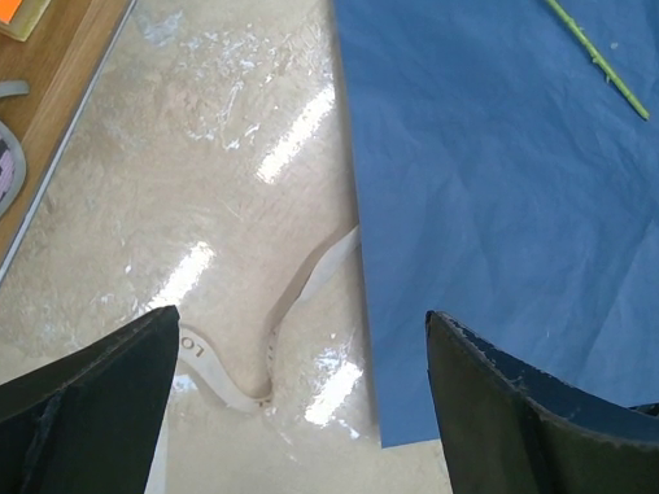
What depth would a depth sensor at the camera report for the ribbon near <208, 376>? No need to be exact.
Roughly 35 cm

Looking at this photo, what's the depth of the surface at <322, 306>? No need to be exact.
Roughly 37 cm

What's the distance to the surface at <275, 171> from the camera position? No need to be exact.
Roughly 37 cm

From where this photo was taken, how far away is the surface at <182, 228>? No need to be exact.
Roughly 36 cm

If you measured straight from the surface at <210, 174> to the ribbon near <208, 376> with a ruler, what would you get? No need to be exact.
Roughly 14 cm

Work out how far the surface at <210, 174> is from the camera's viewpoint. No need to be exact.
Roughly 36 cm

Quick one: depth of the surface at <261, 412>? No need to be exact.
Roughly 37 cm

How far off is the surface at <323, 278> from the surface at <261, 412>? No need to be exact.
Roughly 11 cm

